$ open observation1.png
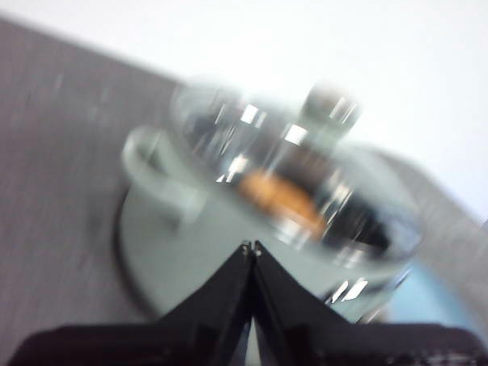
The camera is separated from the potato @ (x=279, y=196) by 0.366m.
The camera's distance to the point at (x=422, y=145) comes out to 1.127m.
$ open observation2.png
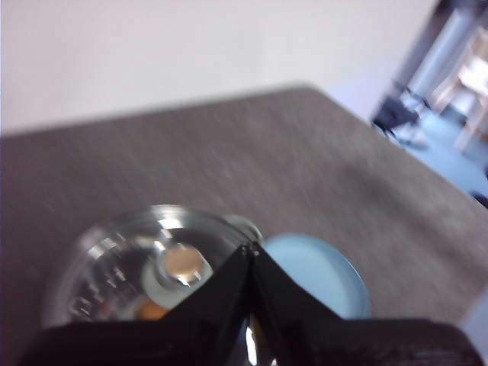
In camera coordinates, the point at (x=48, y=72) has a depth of 0.651m.
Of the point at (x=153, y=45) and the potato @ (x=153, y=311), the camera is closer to the potato @ (x=153, y=311).
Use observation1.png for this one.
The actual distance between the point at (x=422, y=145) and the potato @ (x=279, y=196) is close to 0.927m.
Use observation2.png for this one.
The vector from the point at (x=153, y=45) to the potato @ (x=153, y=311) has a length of 0.571m.
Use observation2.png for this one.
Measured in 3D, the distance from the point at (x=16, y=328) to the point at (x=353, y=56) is 1.211m.
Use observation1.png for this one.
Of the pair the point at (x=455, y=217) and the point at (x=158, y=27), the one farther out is the point at (x=455, y=217).
